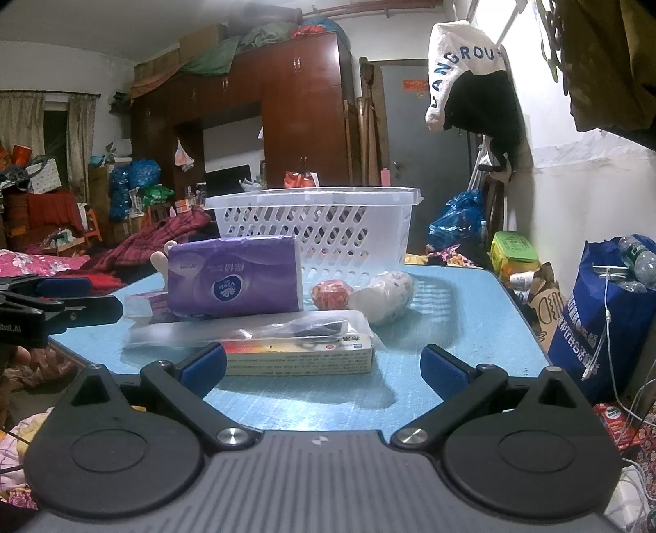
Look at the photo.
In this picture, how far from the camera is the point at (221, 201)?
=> 0.38 m
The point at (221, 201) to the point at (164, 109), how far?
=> 3.45 m
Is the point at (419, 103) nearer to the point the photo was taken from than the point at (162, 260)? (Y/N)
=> N
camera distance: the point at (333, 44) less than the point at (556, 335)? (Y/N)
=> N
